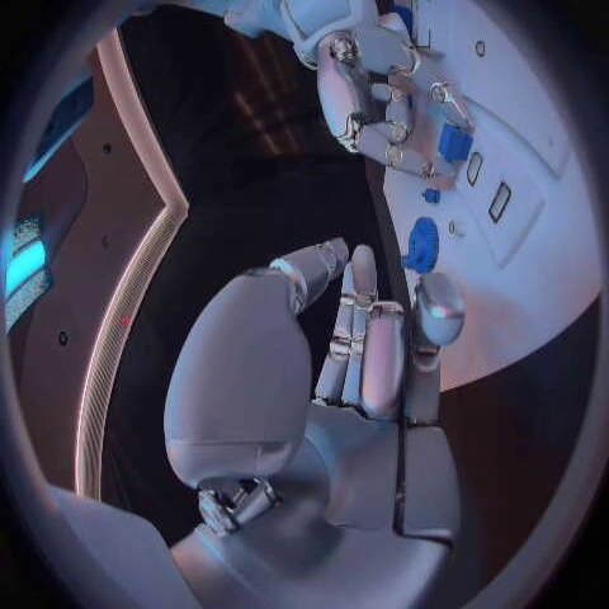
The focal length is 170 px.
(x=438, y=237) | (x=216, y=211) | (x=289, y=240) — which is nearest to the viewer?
(x=438, y=237)

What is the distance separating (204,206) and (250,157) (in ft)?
2.040

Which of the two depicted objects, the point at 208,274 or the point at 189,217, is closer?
the point at 208,274

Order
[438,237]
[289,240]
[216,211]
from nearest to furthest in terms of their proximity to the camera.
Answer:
[438,237], [289,240], [216,211]

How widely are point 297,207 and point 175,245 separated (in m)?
1.152

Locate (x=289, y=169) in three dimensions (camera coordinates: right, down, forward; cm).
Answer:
(-13.7, -85.2, 120.4)

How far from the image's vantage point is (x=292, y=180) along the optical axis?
1173 mm

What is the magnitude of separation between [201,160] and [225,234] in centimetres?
80.8

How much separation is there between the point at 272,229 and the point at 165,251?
43.54 inches

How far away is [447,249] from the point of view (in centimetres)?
15.2

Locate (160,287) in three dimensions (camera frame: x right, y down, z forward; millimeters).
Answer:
(-1134, -103, 1047)

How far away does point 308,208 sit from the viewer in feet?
3.237

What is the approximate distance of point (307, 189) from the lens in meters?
1.075

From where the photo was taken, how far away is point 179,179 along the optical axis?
136.2 centimetres

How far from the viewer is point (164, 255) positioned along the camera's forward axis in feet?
4.053

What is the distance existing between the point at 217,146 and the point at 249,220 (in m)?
0.734

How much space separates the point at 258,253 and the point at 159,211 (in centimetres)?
127.6

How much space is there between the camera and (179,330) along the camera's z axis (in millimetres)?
826

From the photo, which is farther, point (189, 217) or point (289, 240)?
point (189, 217)

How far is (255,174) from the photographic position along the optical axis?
4.150ft

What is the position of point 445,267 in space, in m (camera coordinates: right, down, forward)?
(0.159, -0.034, 0.158)

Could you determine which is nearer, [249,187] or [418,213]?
[418,213]

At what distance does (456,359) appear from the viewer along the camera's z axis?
0.445 feet
